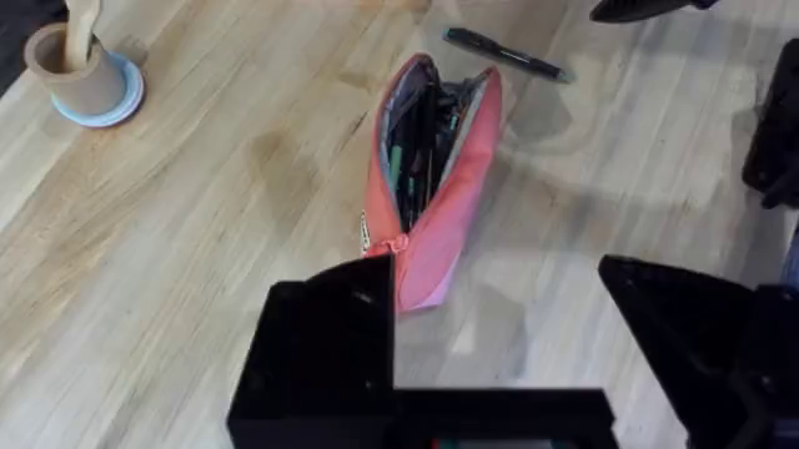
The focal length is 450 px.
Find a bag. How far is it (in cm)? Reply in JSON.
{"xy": [437, 124], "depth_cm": 43.5}
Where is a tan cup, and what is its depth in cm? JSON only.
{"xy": [88, 89], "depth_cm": 39.8}
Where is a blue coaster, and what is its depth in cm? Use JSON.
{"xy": [101, 120], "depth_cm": 43.0}
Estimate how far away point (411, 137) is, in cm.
42.7
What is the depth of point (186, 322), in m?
0.404
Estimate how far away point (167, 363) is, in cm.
39.4
